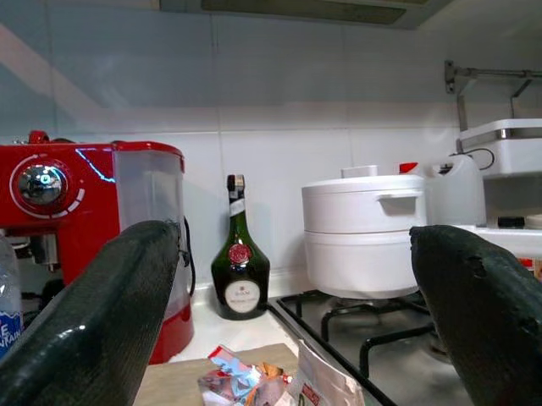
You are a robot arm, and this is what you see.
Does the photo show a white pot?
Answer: Yes.
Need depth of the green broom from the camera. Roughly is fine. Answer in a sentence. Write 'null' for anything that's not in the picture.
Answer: null
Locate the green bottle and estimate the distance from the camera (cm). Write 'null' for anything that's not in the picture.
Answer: column 240, row 271, 55 cm
